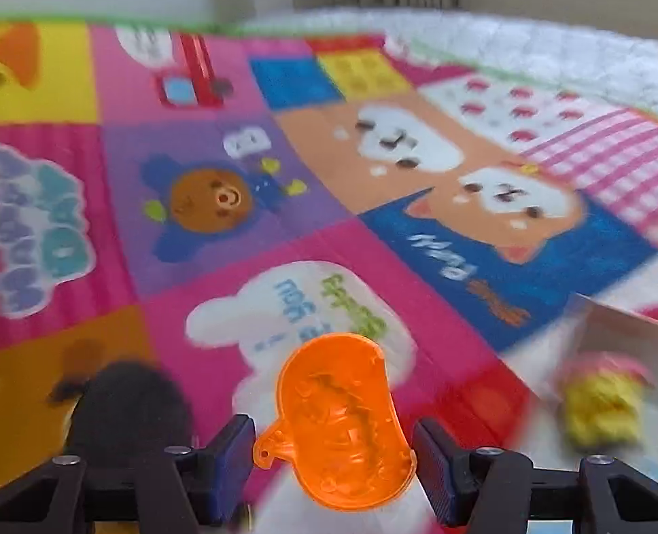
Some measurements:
Which sits in front relative to the camera, the point at (319, 114) or the point at (511, 490)?
A: the point at (511, 490)
B: the point at (319, 114)
A
What is the depth value of the point at (256, 513)?
A: 42 centimeters
B: 24 centimeters
B
Find the distance between the point at (394, 90) and the camera.
A: 63 centimeters
B: 182 centimeters
C: 107 centimeters
D: 37 centimeters
A
Tell me if the point at (480, 61) is farther away than the point at (137, 337).
A: No
B: Yes
B
Depth estimate for the point at (512, 273), please.
A: 37 centimeters
B: 100 centimeters
C: 61 centimeters
D: 23 centimeters
A
What's the length of the vector from the point at (512, 273) to the point at (394, 90)?
A: 22 centimeters
B: 55 centimeters
C: 35 centimeters
D: 14 centimeters
C
